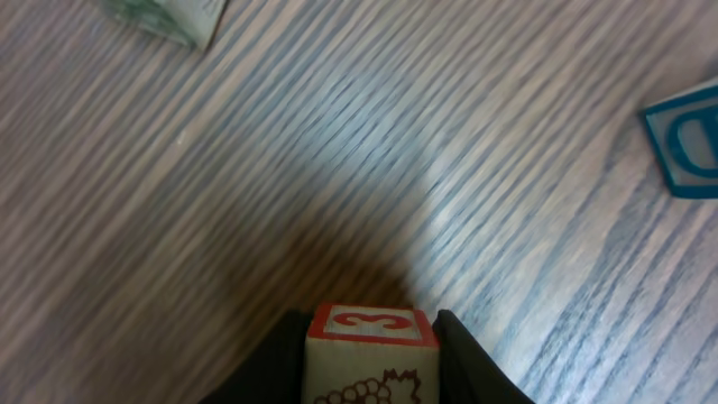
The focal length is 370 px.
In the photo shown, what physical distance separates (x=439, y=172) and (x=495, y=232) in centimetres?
2.5

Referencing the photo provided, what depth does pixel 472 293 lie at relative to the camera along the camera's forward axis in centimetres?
10.8

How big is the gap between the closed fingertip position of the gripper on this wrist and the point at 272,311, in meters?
0.027

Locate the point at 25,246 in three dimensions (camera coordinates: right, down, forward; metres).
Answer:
(-0.097, 0.013, 0.105)

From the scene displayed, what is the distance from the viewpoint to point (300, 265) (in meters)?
0.107

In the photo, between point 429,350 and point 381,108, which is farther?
point 381,108

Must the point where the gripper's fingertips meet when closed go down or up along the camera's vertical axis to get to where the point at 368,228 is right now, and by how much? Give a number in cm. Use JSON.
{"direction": "up", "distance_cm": 2.6}

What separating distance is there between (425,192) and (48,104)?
11.3cm

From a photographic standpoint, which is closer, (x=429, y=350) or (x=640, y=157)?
(x=429, y=350)

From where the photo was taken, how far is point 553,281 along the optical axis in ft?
0.356

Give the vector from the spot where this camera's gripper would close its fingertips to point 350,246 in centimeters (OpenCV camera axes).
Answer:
(-0.2, -2.1, 1.2)

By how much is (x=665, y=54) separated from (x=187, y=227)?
15.3cm

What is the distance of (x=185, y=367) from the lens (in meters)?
0.106

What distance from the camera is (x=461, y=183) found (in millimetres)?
108

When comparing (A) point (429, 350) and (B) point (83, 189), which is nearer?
(A) point (429, 350)

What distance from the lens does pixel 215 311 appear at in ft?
0.348

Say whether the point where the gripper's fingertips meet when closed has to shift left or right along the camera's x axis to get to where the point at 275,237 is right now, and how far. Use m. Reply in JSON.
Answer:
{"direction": "left", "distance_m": 0.024}

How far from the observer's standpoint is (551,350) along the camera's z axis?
109mm

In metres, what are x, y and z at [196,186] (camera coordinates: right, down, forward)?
(-0.048, -0.005, 0.106)

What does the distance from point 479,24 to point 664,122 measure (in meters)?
0.060

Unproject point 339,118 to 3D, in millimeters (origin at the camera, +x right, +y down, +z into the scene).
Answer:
(-6, -25, 107)

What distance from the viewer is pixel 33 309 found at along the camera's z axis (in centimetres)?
10.5

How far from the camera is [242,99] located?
0.106 meters

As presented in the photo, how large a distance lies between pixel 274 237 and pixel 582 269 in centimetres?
9.3

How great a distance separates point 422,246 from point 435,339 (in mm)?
32
